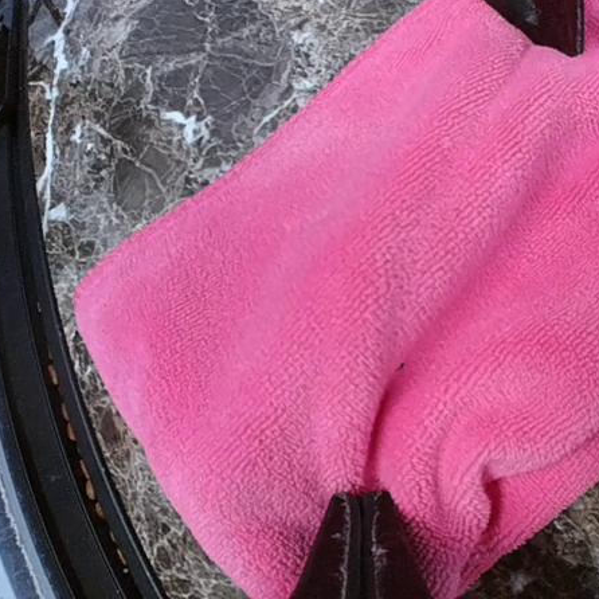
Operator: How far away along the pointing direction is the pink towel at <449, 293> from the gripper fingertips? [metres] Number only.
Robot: 0.024
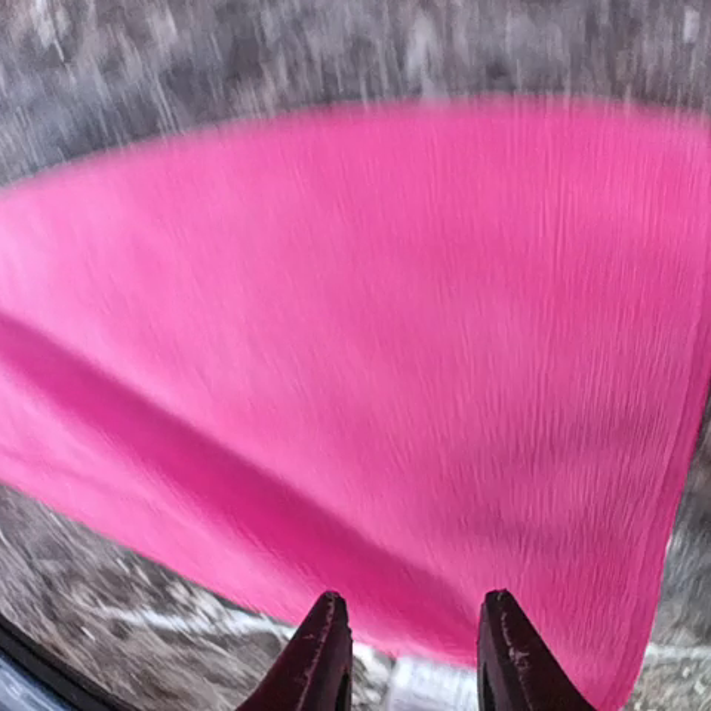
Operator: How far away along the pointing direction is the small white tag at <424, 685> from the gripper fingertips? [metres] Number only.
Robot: 0.017
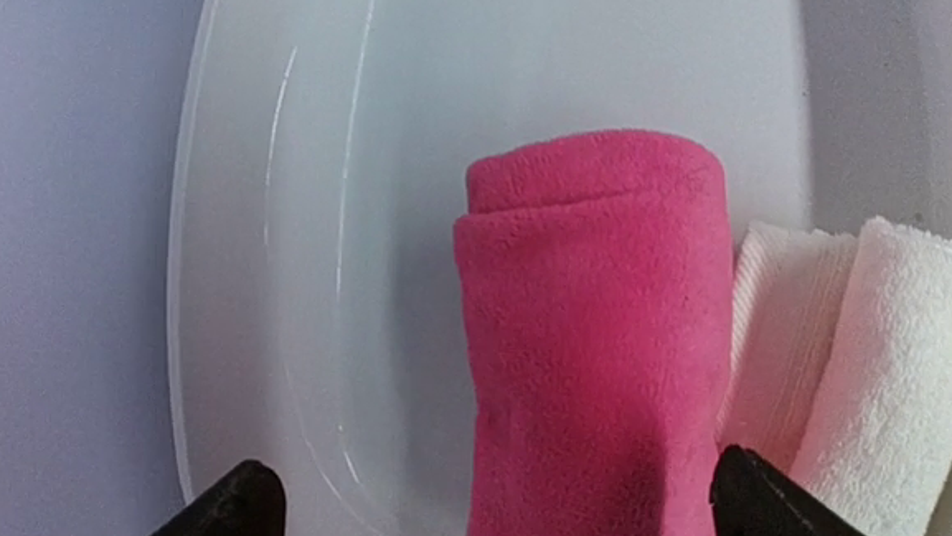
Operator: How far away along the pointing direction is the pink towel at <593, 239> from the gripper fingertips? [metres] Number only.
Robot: 0.054
